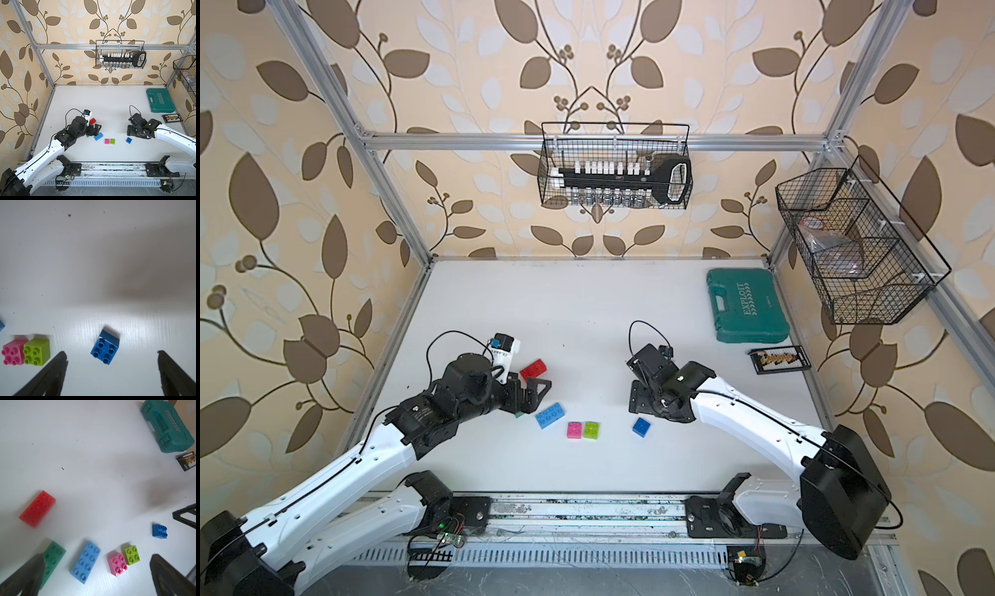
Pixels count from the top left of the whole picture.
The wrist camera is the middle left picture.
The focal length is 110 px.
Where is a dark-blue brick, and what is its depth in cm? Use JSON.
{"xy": [104, 346], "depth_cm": 15.9}
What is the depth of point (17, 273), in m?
0.185
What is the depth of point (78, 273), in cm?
17.2
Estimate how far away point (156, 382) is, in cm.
17.5
